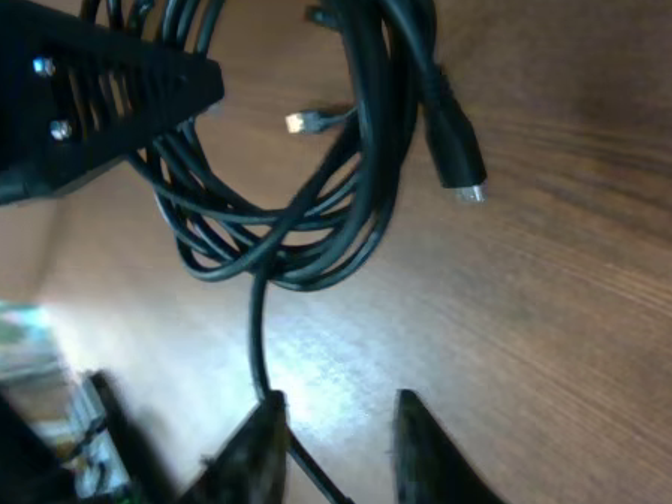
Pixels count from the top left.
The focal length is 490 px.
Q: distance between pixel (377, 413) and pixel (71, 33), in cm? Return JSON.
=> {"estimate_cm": 22.5}
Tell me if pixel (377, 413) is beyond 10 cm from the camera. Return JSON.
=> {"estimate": true}
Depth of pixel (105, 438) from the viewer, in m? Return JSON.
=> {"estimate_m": 0.457}
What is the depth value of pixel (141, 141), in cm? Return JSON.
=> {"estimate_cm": 18.2}
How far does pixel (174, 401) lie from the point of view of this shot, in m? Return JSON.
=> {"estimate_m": 0.430}
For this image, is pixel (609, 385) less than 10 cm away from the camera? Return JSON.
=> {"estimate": false}
